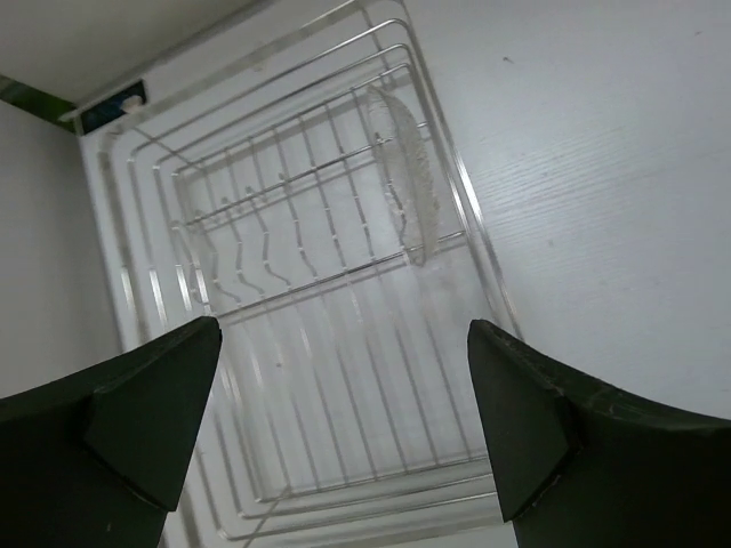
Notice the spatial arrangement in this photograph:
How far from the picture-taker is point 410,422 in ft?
1.405

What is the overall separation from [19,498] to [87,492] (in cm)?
1.6

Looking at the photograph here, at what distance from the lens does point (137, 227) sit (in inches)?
21.19

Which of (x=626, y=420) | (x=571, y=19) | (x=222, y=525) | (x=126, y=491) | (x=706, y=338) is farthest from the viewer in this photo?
(x=222, y=525)

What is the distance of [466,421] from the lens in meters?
0.413

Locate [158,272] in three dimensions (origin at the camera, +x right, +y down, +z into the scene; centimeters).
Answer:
(-23.4, -0.7, 52.6)

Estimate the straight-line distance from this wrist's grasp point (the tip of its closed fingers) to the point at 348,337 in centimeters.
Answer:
30.4

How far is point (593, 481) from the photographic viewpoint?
68 mm

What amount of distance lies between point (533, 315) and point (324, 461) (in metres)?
0.249

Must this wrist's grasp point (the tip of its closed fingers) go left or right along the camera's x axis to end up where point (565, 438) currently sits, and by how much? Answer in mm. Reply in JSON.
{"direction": "right", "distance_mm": 41}

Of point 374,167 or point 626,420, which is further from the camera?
point 374,167

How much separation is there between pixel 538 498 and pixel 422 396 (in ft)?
1.128

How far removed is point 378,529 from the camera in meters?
0.434

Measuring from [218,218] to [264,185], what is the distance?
0.217 ft

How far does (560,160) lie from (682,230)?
0.114m

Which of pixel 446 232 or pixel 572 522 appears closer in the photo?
pixel 572 522

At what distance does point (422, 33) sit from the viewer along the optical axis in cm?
44.3

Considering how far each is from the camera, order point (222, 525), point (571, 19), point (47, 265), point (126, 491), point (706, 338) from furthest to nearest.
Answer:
point (47, 265) → point (222, 525) → point (571, 19) → point (706, 338) → point (126, 491)

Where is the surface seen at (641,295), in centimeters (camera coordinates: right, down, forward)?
(24.1, 1.4, 37.6)

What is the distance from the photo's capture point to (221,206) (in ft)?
1.647

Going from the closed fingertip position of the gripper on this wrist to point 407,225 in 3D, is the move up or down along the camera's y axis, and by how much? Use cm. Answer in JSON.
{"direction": "up", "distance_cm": 6.7}

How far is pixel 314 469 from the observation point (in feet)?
1.492

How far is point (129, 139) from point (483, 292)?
45.8 centimetres

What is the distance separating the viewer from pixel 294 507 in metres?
0.459

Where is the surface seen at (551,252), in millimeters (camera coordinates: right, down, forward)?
(173, -23, 399)

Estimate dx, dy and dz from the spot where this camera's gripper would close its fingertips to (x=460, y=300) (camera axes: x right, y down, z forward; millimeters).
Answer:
(103, 4, 271)

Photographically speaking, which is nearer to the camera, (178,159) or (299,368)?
(299,368)
